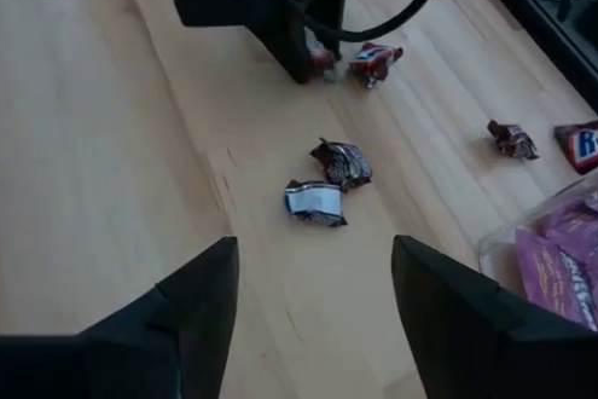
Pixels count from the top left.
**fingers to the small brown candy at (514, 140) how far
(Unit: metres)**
0.273 metres

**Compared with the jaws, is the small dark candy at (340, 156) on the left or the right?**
Right

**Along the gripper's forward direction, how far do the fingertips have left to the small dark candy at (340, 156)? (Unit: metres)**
0.156 metres

